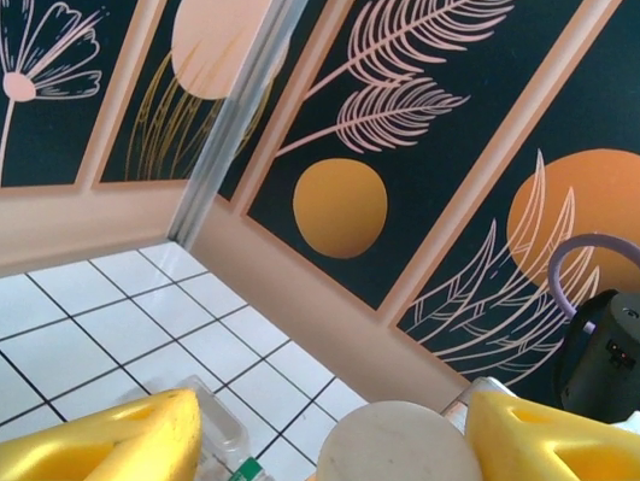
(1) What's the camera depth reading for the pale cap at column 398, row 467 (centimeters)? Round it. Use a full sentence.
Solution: In camera coordinates, the pale cap at column 398, row 467 has a depth of 8 centimetres.
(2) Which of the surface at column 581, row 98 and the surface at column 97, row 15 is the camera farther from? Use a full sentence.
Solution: Of the surface at column 581, row 98 and the surface at column 97, row 15, the more remote from the camera is the surface at column 581, row 98.
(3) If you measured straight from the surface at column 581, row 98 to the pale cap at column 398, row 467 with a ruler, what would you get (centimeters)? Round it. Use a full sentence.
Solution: distance from the surface at column 581, row 98 to the pale cap at column 398, row 467 is roughly 71 centimetres
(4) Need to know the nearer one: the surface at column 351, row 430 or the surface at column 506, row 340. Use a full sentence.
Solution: Of the surface at column 506, row 340 and the surface at column 351, row 430, the one nearer the lens is the surface at column 351, row 430.
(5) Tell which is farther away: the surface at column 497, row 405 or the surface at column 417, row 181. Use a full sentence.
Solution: Comparing the surface at column 417, row 181 and the surface at column 497, row 405, the more distant object is the surface at column 417, row 181.
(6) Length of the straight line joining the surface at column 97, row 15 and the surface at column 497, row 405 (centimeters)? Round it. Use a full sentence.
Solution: The surface at column 97, row 15 and the surface at column 497, row 405 sit about 63 centimetres from each other.
